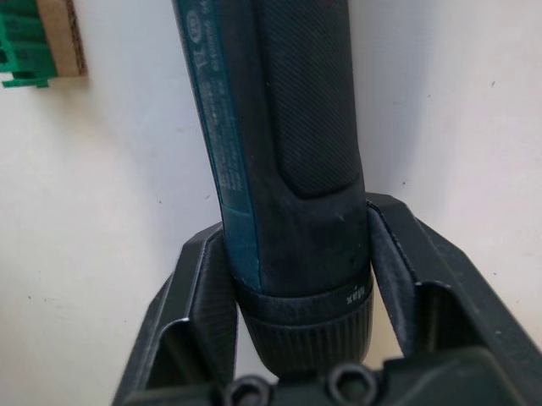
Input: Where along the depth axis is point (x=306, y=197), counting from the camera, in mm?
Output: 69 millimeters.
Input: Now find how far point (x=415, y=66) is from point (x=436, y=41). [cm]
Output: 0.7 centimeters.
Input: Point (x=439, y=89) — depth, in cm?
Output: 9.0 centimeters.
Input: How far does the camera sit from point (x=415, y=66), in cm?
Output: 8.8 centimeters.
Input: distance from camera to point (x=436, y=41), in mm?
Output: 85 millimeters.
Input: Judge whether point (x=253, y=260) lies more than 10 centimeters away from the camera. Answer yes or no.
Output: No.
